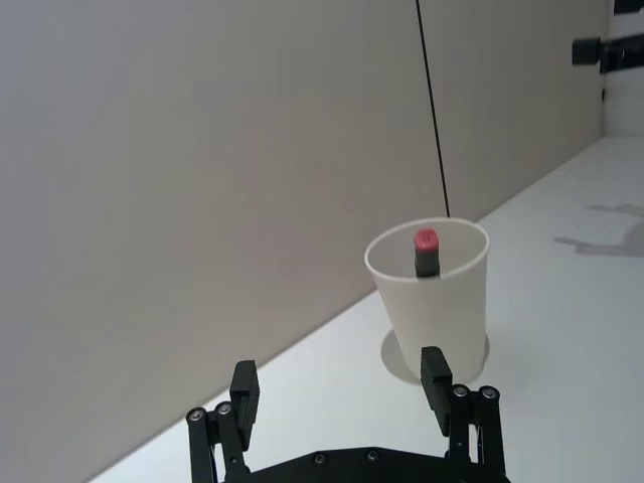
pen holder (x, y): (432, 312)
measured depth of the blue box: Not in the image.
